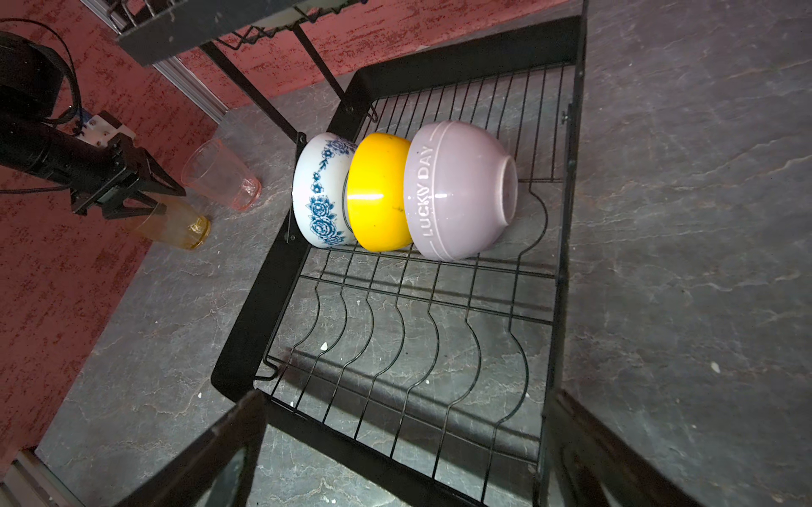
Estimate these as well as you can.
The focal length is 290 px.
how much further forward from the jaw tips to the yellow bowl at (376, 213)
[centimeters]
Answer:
Approx. 16.9 cm.
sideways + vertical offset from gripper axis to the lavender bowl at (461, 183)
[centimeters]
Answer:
In the gripper's own frame, pointing the fingers straight at the lavender bowl at (461, 183) calls for a shift of 4.5 cm right and 3.4 cm up.
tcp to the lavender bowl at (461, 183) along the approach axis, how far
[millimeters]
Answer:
137 mm ahead.
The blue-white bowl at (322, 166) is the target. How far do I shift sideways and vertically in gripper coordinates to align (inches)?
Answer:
The alignment correction needed for the blue-white bowl at (322, 166) in the gripper frame is 2.7 in left and 1.2 in up.
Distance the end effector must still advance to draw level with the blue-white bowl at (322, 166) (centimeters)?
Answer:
20.9 cm more.
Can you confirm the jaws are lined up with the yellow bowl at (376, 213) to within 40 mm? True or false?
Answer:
true
